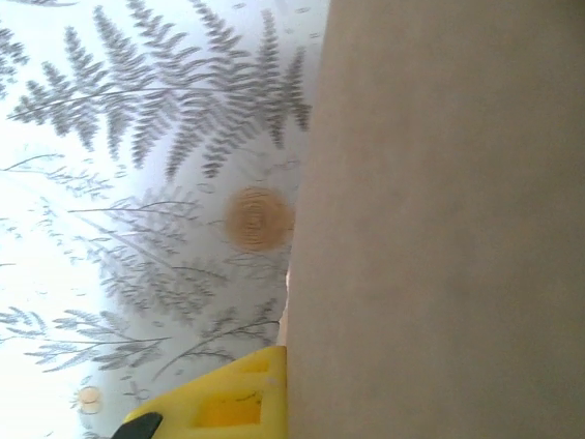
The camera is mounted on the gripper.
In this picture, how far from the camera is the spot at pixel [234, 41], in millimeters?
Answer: Maybe 227 millimeters.
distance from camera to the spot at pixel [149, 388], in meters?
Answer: Maybe 0.239 meters.
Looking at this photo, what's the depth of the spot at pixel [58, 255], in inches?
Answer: The depth is 8.4 inches.
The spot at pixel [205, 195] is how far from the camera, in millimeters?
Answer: Roughly 234 millimeters.
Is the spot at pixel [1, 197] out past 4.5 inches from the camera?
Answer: Yes
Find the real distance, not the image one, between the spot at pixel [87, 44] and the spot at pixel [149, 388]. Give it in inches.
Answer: approx 7.7 inches
